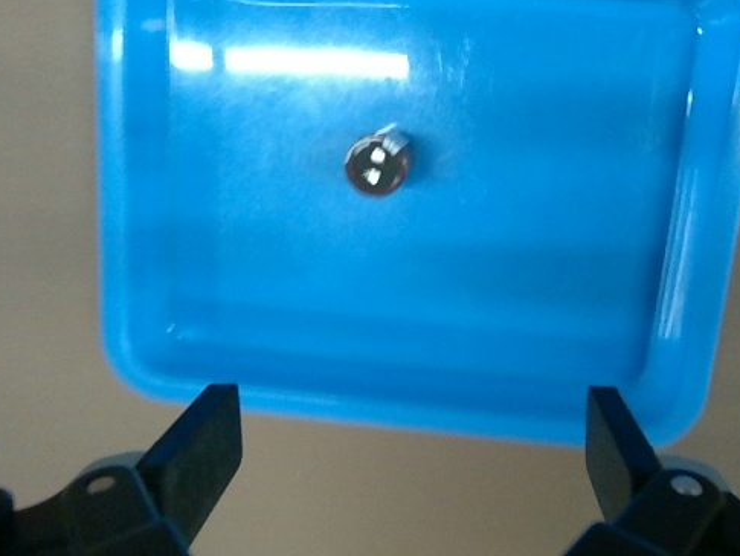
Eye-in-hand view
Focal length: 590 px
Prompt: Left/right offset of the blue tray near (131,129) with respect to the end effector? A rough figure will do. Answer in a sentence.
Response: The side offset from the fingertips to the blue tray works out to 157 mm left.

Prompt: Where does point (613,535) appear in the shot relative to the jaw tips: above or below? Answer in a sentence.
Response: Point (613,535) appears below the jaw tips in the shot.

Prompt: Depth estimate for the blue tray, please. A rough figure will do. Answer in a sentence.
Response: The camera depth at the blue tray is 309 mm.

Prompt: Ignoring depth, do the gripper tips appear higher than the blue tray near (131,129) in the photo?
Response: No.

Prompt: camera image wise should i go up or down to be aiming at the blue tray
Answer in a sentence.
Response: In the camera picture, the vertical way to aim at the blue tray is up.

